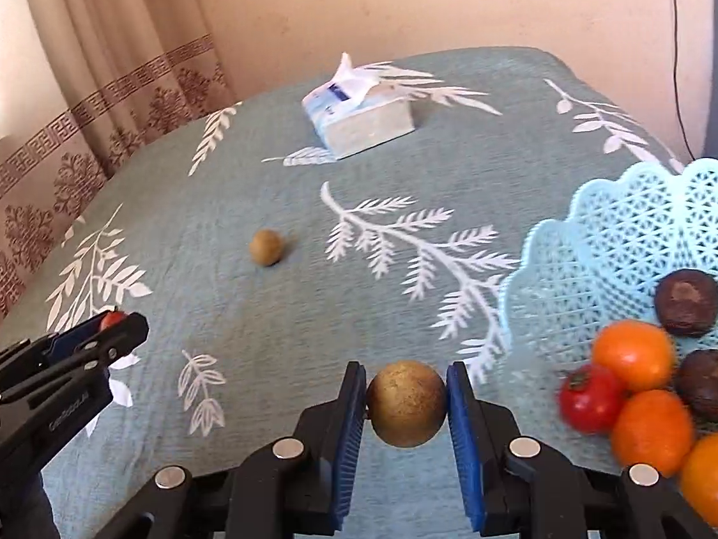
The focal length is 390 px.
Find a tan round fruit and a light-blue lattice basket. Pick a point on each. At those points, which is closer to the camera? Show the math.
Tan round fruit: pixel (405, 392), depth ≈ 11.3 cm
Light-blue lattice basket: pixel (611, 231), depth ≈ 19.3 cm
Depths: 11.3 < 19.3
Answer: tan round fruit
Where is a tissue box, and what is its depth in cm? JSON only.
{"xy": [383, 115], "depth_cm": 36.9}
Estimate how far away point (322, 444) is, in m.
0.082
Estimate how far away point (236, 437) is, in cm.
19.5
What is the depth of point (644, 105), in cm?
110.2
